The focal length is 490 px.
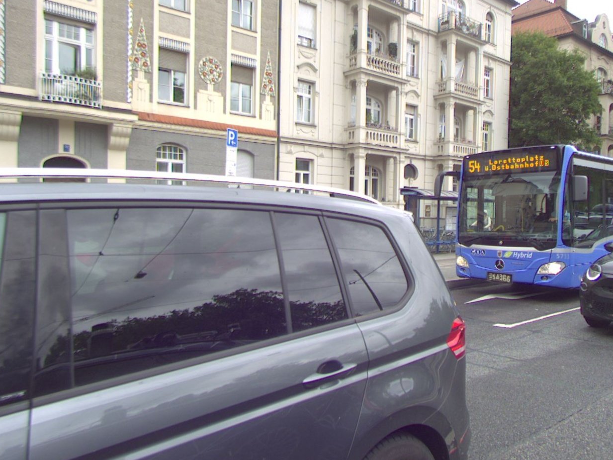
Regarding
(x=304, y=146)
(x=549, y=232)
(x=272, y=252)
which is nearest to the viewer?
(x=272, y=252)

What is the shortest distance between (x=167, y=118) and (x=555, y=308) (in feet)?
54.3

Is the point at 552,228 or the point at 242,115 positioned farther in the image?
the point at 242,115

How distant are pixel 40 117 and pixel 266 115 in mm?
9362

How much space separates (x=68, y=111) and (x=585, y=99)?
1246 inches

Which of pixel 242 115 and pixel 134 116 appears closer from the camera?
pixel 134 116

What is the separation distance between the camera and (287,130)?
24.0m

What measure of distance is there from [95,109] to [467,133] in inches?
927

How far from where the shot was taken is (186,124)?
20.7 metres

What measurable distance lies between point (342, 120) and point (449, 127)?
7.89 m

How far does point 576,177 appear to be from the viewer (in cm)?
885

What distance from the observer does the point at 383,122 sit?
2798cm

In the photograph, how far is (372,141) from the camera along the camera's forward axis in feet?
84.5

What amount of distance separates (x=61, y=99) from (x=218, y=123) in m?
6.40

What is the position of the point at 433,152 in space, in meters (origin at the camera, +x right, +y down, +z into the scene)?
(8.02, -4.68, 30.64)

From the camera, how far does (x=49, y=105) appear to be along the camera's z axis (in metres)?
16.8

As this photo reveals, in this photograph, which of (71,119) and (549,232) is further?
(71,119)

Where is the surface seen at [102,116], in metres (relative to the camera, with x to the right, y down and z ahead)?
(-7.31, -3.92, 18.06)

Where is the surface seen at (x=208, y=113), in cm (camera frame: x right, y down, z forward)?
(-419, -485, 2142)

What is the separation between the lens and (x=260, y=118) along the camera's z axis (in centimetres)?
2299

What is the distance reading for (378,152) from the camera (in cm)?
2625

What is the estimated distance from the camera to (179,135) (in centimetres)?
2075

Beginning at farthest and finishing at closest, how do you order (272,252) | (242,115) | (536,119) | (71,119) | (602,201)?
1. (536,119)
2. (242,115)
3. (71,119)
4. (602,201)
5. (272,252)
